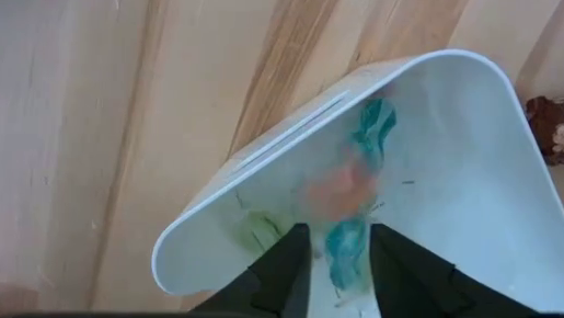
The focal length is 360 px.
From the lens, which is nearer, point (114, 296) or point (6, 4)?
point (6, 4)

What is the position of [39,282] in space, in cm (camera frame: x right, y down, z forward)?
(-15.0, 7.7, 22.7)

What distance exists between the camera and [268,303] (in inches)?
2.36

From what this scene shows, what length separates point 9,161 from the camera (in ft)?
0.660

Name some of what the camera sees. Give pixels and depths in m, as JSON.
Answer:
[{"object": "white tray", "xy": [525, 213], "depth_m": 0.150}]

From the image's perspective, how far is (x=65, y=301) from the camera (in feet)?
0.759

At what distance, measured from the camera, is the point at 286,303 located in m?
0.061

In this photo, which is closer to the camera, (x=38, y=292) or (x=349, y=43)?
(x=349, y=43)

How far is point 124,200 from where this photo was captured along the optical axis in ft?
0.681

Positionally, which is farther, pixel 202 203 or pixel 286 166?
pixel 286 166

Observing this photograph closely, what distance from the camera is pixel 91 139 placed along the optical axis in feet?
0.643

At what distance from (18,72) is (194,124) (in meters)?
0.087

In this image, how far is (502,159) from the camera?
0.141 meters

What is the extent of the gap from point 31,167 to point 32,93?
4.1cm

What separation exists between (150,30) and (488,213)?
0.212 meters

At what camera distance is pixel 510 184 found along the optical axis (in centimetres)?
14.8

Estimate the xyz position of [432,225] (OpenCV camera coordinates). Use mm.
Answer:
(91, 40, 208)

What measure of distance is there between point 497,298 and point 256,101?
0.489 feet
